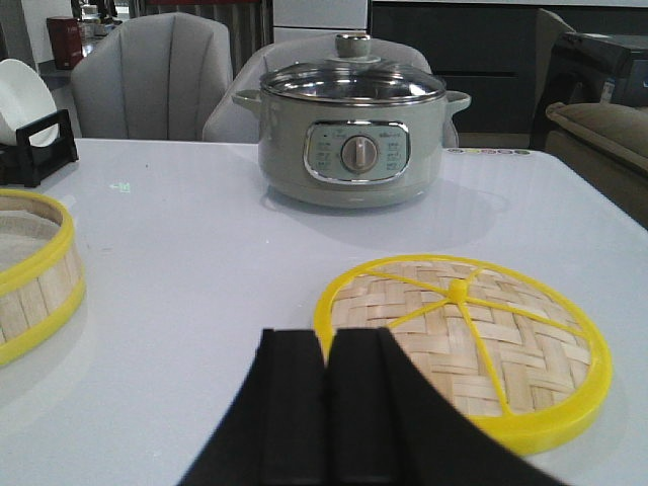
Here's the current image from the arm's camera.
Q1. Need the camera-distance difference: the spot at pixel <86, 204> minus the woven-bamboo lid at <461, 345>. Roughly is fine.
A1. 0.29 meters

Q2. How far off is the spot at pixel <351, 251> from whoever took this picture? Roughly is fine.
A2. 0.54 meters

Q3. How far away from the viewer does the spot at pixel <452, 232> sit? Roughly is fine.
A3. 0.58 meters

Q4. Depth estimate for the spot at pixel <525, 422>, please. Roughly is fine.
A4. 0.30 meters

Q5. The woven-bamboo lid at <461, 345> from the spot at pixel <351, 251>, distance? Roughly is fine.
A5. 0.21 meters

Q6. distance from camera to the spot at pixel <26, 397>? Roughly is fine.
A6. 0.34 meters

